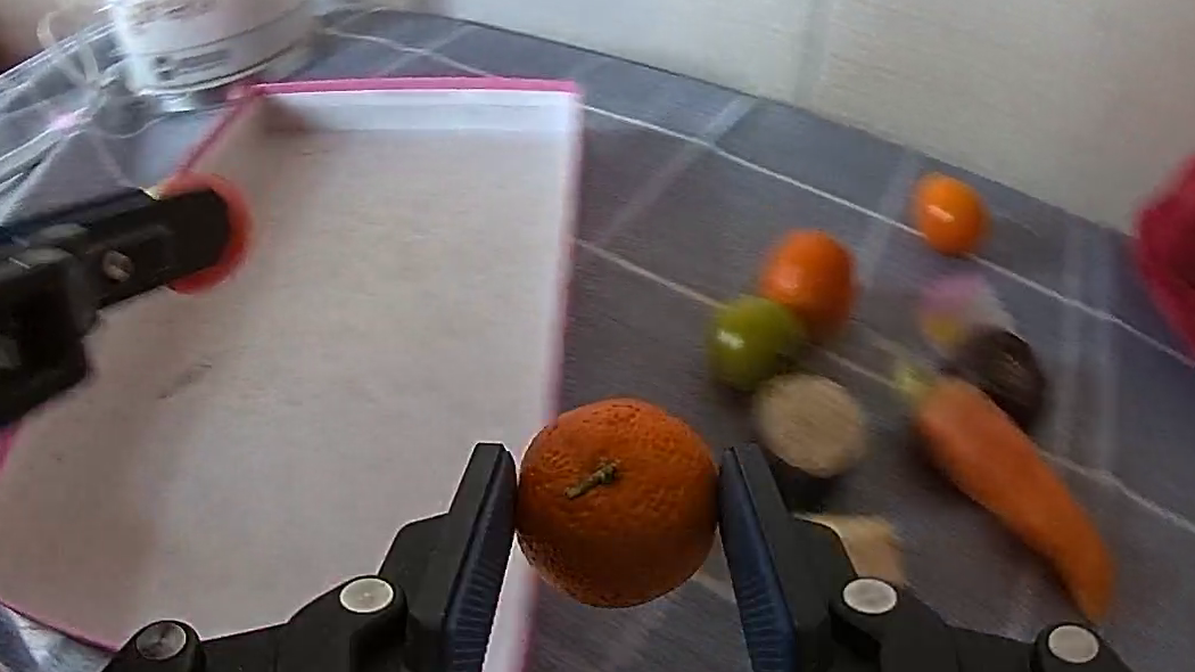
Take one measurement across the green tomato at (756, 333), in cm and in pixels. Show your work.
Real size: about 3.3 cm
Opposite edges: (710, 366), (790, 311)
Size in pixels = sqrt((790 - 710)^2 + (366 - 311)^2) = 97 px
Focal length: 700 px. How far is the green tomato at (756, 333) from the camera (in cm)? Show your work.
Depth = focal length * real size / size in pixels = 700 * 3.3 / 97 = 23.8 cm
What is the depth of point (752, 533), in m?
0.095
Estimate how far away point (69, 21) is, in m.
0.368
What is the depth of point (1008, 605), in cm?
17.7
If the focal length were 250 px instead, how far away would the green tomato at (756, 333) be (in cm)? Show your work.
Depth = focal length * real size / size in pixels = 250 * 3.3 / 97 = 8.5 cm
